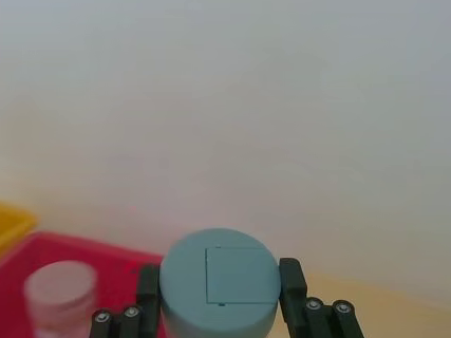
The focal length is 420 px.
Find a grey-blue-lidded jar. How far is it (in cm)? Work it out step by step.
Pixel: (219, 276)
Opposite edges: (162, 302), (279, 290)
Apparent size = √((279 - 162)² + (302 - 290)²) = 118 px
True size ≈ 4.4 cm
Distance = focal length × true size / apparent size = 420 × 4.4 / 118 = 15.7 cm
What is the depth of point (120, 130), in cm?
42.3
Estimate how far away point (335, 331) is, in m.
0.143
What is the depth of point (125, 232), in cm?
47.7
